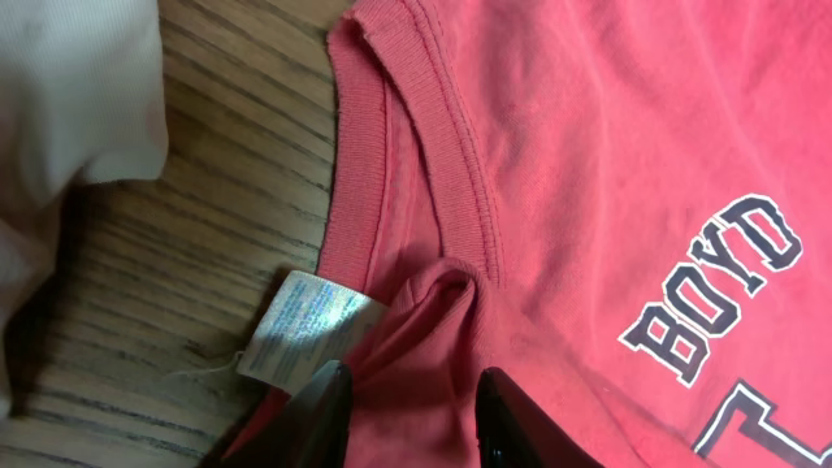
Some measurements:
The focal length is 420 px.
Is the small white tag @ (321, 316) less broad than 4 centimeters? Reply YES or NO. YES.
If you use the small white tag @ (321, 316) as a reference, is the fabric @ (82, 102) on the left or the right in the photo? Left.
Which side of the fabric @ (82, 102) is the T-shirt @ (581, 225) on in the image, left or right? Right.
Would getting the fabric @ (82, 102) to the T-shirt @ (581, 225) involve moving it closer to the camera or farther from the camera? Farther.
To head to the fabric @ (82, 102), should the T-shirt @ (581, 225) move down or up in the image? Up.
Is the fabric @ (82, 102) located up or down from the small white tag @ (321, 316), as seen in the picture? Up.
